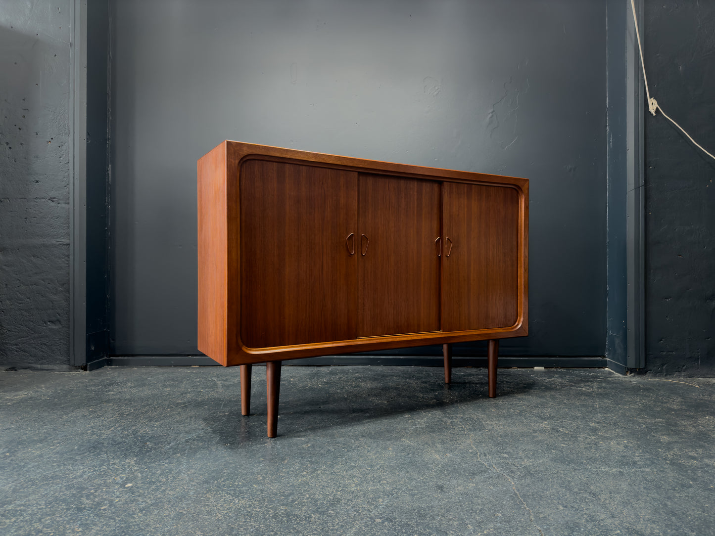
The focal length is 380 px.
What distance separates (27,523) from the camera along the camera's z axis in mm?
882

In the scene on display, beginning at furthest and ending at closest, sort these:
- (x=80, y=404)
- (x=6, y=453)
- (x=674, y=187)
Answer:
(x=674, y=187), (x=80, y=404), (x=6, y=453)

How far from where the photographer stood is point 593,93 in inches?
95.5

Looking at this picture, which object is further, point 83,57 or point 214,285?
point 83,57

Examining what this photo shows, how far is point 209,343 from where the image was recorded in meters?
1.42

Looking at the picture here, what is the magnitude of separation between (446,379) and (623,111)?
1.90 meters

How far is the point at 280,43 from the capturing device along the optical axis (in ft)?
7.85

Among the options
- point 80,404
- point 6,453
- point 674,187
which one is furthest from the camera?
point 674,187

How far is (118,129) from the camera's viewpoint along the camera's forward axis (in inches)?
94.1

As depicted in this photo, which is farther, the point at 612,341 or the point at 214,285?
the point at 612,341

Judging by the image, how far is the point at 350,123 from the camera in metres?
2.41

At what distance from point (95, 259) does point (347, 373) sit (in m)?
1.65

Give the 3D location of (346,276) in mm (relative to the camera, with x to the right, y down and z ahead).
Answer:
(-45, 34, 1523)

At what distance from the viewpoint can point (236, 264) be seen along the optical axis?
1.29m

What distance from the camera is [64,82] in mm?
2258

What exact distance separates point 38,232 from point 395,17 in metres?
2.51

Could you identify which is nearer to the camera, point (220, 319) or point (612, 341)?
point (220, 319)

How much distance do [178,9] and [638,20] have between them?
8.98ft

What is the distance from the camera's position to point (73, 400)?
5.62ft

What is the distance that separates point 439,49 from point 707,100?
1.57 meters

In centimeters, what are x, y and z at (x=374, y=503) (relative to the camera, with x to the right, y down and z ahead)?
(4, 60, 97)

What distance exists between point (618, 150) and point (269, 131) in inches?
83.8

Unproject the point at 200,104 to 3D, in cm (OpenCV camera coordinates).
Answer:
(-98, -102, 239)
